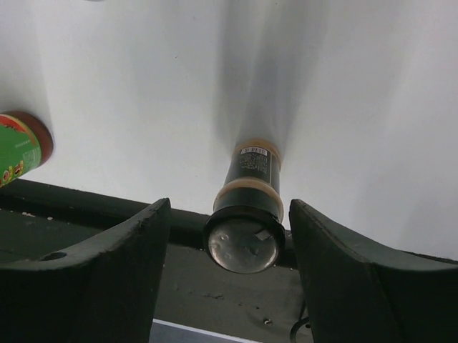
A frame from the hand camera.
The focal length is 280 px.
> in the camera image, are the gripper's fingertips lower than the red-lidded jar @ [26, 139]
yes
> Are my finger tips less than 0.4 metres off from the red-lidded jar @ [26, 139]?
yes
